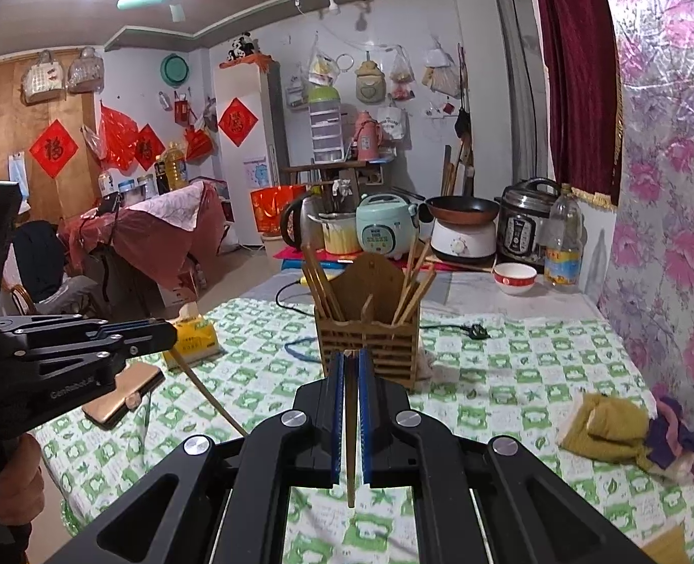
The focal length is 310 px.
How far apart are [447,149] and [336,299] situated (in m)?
2.21

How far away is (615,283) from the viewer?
54.6 centimetres

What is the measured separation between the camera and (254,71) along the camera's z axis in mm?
2056

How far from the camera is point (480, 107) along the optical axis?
185.4 centimetres

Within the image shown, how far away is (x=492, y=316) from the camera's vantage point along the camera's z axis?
605 millimetres

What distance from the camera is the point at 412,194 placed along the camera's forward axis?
1043 mm

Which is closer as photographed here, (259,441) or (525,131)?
(259,441)

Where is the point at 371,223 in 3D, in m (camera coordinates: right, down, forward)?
(0.080, -0.193, 1.010)

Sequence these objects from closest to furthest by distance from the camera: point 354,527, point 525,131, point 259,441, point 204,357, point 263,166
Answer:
point 259,441
point 354,527
point 204,357
point 525,131
point 263,166

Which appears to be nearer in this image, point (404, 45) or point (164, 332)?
point (164, 332)

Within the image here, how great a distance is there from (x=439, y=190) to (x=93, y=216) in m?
2.57

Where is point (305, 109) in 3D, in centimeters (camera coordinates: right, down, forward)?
(-36.5, -150.3, 240.5)

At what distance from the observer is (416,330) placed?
0.40m

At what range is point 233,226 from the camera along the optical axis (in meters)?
2.86

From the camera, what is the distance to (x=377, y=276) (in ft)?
1.50

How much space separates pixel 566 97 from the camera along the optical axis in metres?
0.73

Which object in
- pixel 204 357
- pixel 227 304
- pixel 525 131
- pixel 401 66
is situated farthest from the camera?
pixel 401 66

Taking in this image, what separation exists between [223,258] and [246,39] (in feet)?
6.76

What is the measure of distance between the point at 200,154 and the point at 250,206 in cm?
83.9

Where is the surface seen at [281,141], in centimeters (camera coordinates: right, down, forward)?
(-58.7, -124.4, 253.1)

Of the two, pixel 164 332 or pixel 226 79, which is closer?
pixel 164 332

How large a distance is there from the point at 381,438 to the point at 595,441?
366 mm

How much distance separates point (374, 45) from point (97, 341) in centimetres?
274.0
